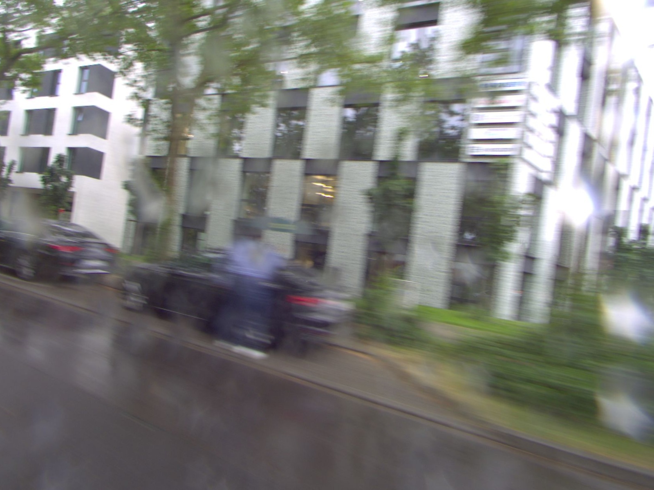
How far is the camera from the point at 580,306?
5199 mm

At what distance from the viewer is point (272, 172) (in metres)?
22.4

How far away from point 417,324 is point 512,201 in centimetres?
1201

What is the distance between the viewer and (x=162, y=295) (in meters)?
6.93

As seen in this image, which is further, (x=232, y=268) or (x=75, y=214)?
(x=75, y=214)

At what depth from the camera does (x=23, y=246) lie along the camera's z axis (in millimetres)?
8820

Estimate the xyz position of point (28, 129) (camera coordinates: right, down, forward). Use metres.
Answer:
(-25.26, -9.38, 32.97)

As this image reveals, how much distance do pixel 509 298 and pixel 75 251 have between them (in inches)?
642

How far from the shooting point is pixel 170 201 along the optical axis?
11.1 m

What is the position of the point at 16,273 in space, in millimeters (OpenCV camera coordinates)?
(-8047, 708, 10003)

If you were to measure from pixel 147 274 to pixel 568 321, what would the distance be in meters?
6.74

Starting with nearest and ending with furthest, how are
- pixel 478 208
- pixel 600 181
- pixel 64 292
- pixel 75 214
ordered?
pixel 600 181, pixel 64 292, pixel 478 208, pixel 75 214

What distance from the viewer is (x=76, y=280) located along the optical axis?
1037cm

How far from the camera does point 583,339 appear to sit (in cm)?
536

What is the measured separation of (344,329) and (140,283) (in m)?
3.83

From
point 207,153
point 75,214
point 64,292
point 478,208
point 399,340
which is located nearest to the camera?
point 399,340

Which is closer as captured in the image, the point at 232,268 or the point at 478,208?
the point at 232,268

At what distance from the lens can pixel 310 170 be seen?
21.5 meters

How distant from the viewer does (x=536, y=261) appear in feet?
64.9

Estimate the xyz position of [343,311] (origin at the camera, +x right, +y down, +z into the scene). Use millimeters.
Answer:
(256, 1013, 6390)

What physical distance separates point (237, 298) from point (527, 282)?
1813 cm

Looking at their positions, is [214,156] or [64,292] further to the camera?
[214,156]

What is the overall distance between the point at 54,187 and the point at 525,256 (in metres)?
27.0
